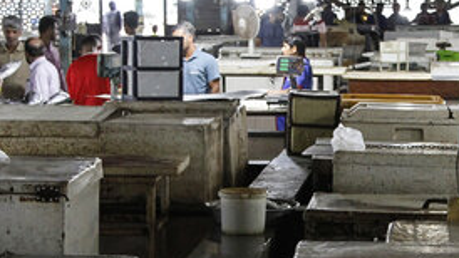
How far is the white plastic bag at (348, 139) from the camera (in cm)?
714.3
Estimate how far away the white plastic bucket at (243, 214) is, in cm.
673.4
